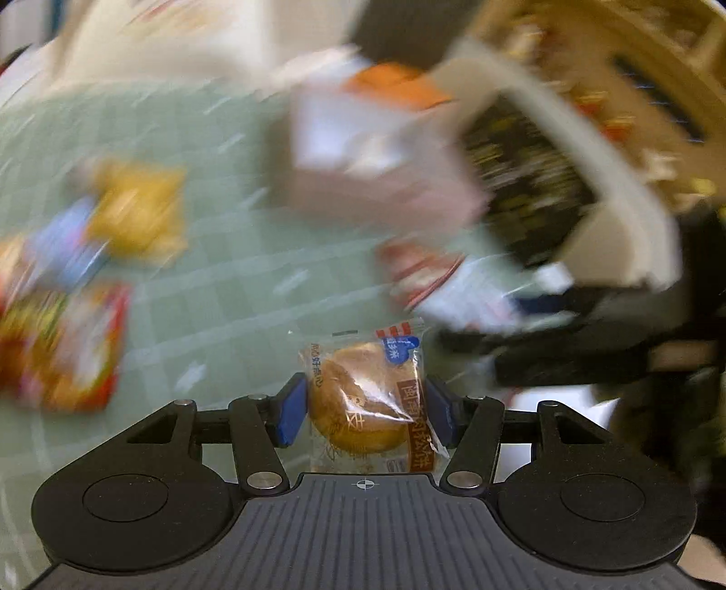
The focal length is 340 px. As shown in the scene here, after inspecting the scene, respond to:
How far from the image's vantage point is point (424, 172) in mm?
427

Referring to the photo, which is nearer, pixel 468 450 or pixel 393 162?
pixel 468 450

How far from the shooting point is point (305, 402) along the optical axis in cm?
12.5

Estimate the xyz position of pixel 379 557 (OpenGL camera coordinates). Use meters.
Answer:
(0.002, -0.040, -0.041)

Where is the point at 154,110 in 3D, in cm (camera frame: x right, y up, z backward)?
(-27.4, 24.4, -32.8)

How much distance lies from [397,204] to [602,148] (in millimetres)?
1002

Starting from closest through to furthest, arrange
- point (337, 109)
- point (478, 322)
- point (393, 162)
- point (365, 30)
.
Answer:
point (478, 322)
point (337, 109)
point (393, 162)
point (365, 30)

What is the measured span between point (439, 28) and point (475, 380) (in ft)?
5.412

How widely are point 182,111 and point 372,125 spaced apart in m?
0.263

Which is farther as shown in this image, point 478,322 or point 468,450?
point 478,322

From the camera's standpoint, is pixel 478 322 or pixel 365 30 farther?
pixel 365 30

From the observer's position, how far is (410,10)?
1262 millimetres

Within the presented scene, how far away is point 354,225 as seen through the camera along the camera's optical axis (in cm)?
33.6

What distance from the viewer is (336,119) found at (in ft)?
1.361

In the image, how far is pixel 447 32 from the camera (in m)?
1.179

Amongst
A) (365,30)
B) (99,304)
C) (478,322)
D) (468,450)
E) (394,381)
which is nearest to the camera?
(468,450)

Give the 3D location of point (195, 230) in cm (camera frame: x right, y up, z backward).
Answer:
(-14.4, 5.8, -26.1)

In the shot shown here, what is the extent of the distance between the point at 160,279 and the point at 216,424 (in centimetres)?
18.7

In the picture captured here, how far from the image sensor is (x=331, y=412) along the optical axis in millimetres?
129

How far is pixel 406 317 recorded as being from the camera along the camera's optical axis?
0.297 metres

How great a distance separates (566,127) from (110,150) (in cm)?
124.3

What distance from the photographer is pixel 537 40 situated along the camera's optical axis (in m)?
1.008

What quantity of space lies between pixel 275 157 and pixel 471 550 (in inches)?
15.39
